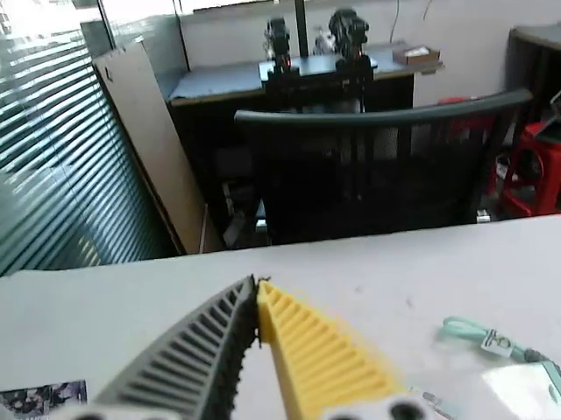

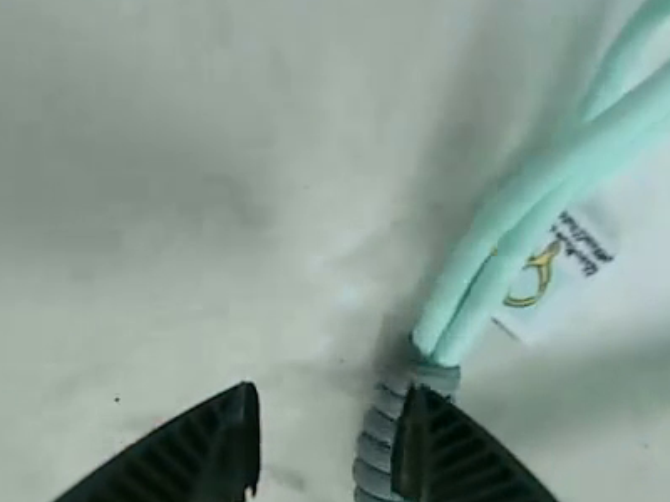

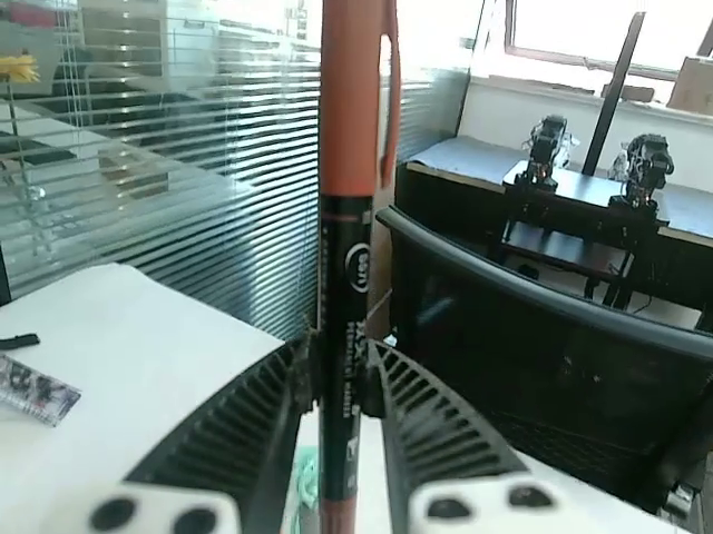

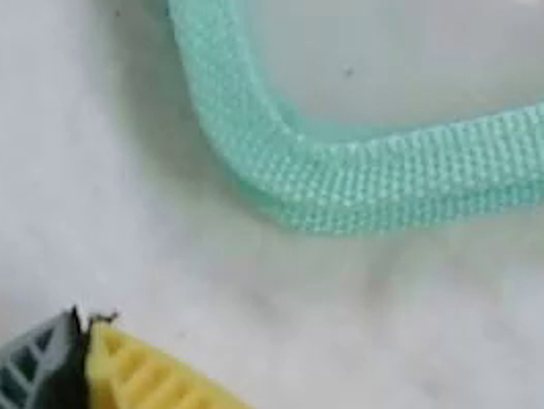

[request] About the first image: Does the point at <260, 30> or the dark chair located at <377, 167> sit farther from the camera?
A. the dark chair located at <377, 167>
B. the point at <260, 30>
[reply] B. the point at <260, 30>
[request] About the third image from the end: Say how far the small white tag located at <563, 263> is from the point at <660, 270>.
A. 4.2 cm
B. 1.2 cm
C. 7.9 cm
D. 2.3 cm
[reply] D. 2.3 cm
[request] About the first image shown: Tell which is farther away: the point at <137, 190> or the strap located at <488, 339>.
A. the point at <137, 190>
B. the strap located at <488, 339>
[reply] A. the point at <137, 190>
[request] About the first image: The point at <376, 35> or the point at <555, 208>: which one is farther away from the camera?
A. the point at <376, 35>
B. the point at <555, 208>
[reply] A. the point at <376, 35>
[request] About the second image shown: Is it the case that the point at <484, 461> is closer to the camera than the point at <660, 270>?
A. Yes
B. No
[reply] A. Yes
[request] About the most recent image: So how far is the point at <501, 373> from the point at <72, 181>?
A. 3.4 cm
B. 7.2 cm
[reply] B. 7.2 cm
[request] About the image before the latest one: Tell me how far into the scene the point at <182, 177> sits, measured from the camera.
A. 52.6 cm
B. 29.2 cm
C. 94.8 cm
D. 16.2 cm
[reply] C. 94.8 cm
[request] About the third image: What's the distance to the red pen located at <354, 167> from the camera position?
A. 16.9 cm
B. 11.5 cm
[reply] B. 11.5 cm
